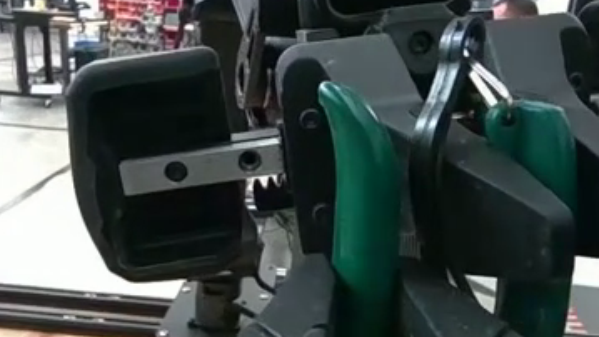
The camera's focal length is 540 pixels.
Q: What's the distance from my viewpoint to the spot at x=4, y=242?
A: about 254.0 cm
Q: dist the spot at x=4, y=242 to the spot at x=431, y=227?
A: about 283.8 cm
Q: Estimate the distance from the camera to the spot at x=79, y=242.
A: about 259.7 cm
Q: Need depth of the spot at x=431, y=227 from the camera.
A: about 10.0 cm
